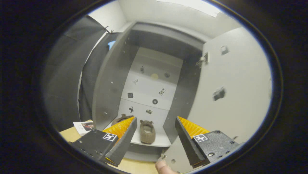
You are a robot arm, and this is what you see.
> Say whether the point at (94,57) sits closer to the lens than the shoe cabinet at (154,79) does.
no
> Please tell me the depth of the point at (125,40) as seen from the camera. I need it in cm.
24.6
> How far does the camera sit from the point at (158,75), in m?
0.497
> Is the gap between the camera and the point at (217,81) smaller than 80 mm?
no
